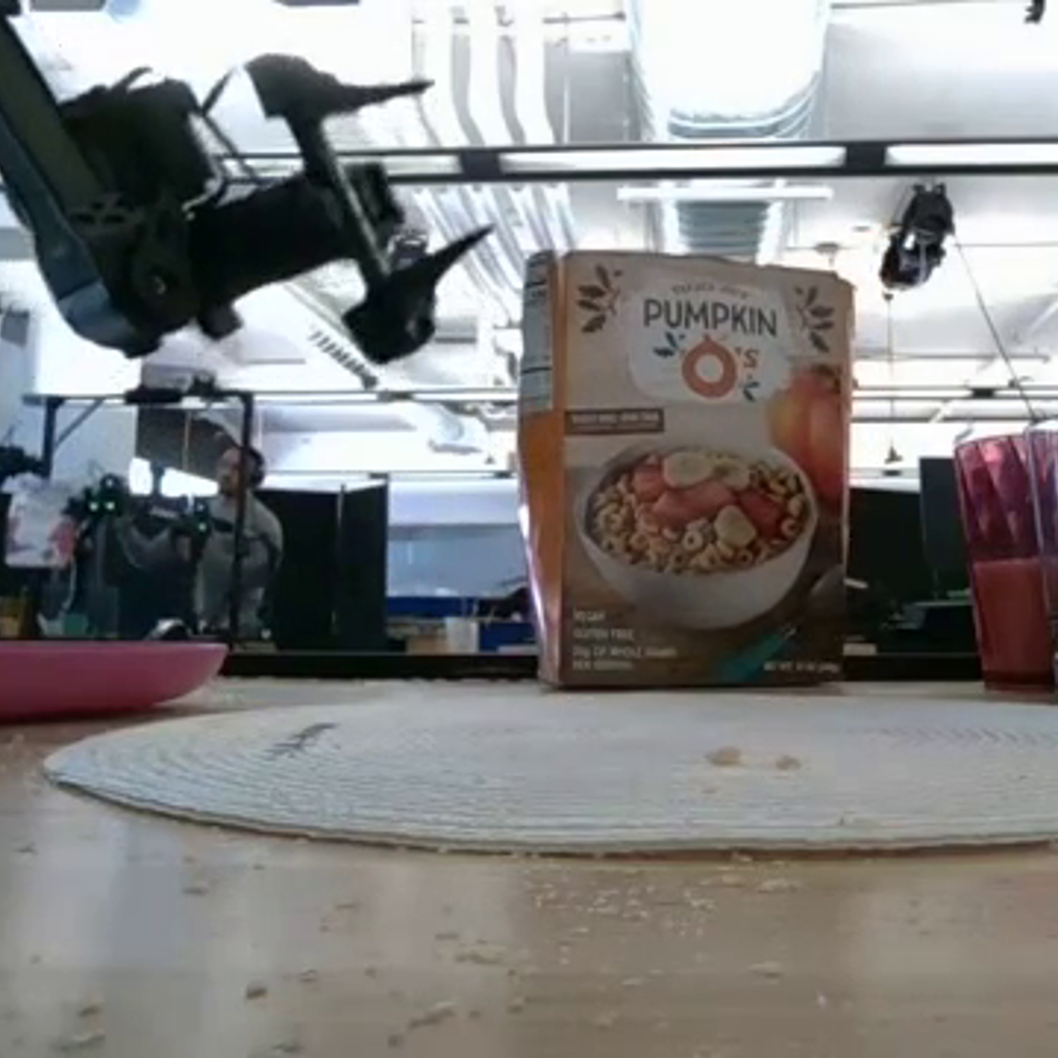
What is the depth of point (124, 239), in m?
0.54
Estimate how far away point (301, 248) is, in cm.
58.6
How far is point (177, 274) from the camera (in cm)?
56.2
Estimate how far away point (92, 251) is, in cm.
52.9
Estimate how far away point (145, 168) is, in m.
0.57
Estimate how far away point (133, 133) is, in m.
0.56
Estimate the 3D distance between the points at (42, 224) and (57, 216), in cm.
1.8
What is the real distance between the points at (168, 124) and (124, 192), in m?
0.05
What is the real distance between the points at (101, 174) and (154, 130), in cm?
4.5
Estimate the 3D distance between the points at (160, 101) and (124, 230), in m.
0.09
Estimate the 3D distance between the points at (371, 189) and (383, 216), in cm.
1.8
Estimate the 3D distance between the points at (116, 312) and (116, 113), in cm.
12.0
